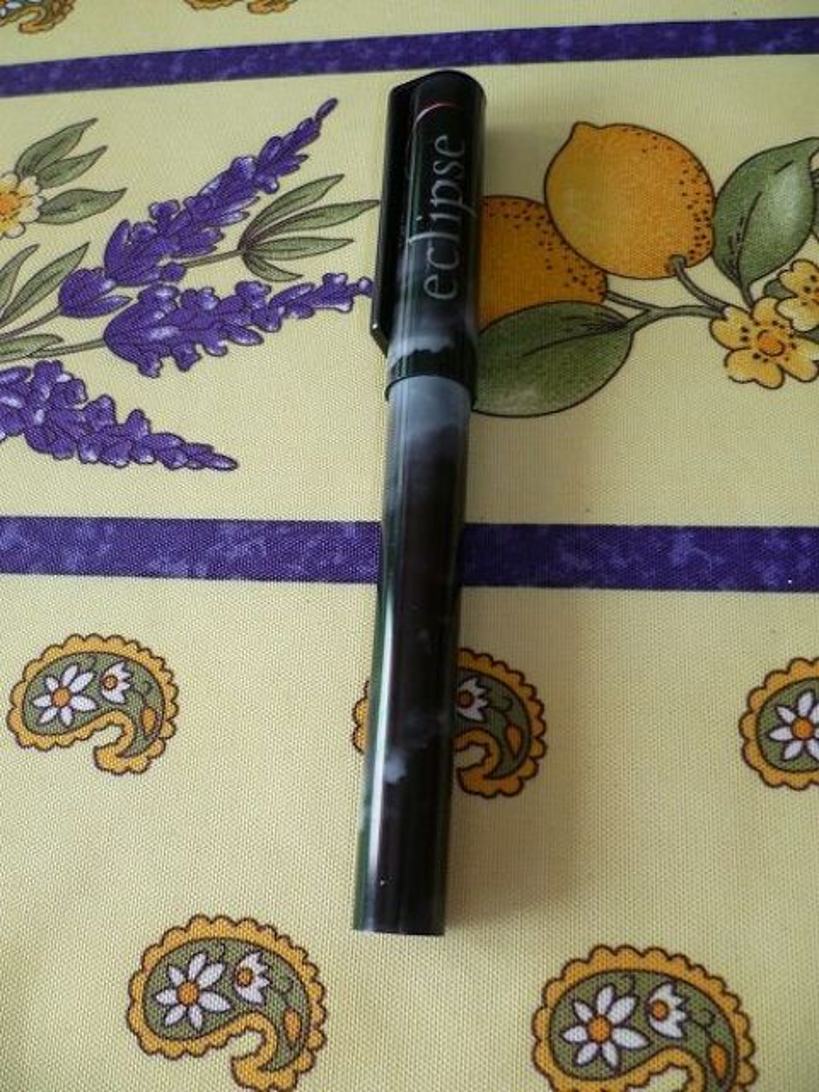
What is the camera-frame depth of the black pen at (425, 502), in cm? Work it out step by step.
Edges: (430, 72), (408, 933)
Real size parallel to the image plane ≈ 12.9 cm
Size in the image = √((430 − 408)² + (933 − 72)²) = 861 px
Focal length ≈ 880 px
Distance = focal length × real size ÷ size in the image = 880 × 12.9 ÷ 861 = 13.2 cm
